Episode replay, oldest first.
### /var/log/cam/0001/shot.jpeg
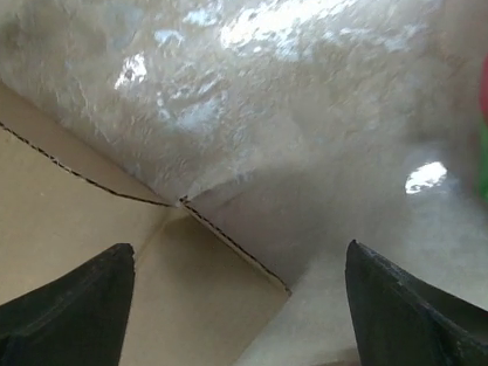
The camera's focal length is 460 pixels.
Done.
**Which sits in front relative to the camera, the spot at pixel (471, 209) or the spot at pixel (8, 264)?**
The spot at pixel (471, 209)

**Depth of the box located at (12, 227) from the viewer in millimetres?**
Approx. 173 mm

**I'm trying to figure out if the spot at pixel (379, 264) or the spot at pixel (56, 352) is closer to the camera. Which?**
The spot at pixel (56, 352)

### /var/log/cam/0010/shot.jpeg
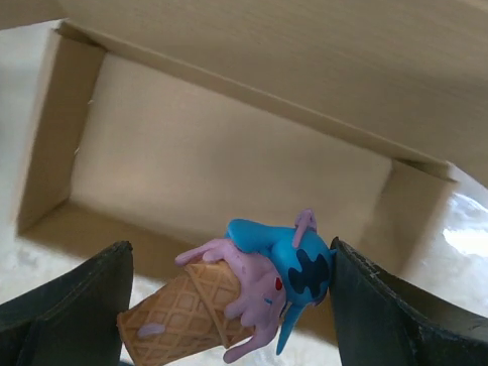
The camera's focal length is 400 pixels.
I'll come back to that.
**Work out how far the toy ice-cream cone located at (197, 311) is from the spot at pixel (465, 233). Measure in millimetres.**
Approx. 169 mm

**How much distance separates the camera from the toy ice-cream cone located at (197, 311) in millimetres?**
Approx. 116 mm

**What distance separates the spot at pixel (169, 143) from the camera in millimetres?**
Approx. 261 mm

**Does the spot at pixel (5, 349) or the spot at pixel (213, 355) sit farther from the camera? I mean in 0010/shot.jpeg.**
The spot at pixel (213, 355)

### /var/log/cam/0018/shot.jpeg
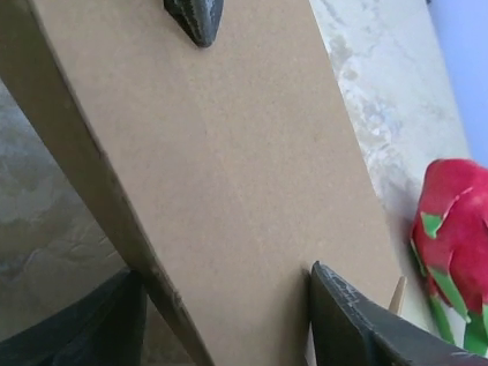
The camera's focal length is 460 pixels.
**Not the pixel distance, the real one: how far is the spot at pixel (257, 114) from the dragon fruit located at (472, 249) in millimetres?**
Approx. 272 mm

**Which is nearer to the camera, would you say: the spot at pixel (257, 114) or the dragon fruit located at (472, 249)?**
The spot at pixel (257, 114)

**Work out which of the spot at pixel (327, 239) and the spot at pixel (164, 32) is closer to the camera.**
The spot at pixel (164, 32)

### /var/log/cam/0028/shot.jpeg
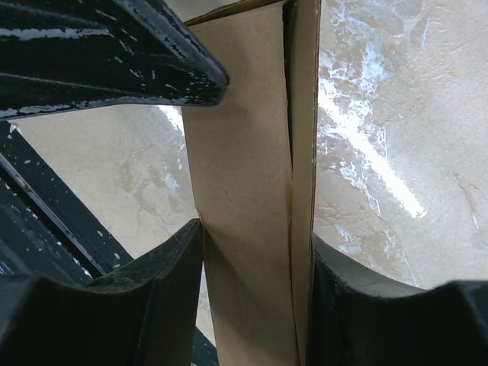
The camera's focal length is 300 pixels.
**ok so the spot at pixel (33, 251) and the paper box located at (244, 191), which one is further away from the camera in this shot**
The spot at pixel (33, 251)

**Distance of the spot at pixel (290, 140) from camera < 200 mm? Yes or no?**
Yes

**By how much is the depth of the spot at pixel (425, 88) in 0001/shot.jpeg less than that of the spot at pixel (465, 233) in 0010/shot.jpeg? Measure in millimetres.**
76 mm

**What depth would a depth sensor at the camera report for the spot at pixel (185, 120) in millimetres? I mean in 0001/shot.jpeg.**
Approx. 154 mm

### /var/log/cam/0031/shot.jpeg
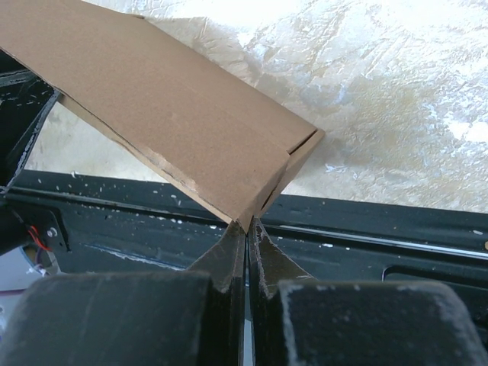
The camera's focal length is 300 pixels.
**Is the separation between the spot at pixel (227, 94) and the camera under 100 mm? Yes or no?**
No

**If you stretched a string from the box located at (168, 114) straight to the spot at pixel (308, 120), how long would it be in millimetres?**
Approx. 112 mm

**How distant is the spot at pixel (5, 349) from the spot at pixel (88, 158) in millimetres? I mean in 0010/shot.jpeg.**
Approx. 217 mm

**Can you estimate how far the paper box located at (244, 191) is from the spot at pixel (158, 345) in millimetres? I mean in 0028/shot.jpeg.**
Approx. 65 mm

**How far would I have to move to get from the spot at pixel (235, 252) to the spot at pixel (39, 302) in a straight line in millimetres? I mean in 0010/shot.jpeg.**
Approx. 58 mm

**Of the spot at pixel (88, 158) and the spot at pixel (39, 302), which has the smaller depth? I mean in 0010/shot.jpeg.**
The spot at pixel (39, 302)

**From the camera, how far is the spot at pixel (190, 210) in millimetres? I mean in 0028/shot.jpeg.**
Approx. 241 mm

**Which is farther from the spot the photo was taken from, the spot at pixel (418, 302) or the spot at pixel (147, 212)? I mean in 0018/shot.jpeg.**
The spot at pixel (418, 302)

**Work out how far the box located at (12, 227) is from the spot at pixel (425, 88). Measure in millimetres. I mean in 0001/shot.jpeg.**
Approx. 154 mm

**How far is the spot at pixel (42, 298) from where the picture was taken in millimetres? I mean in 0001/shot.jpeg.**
Approx. 95 mm

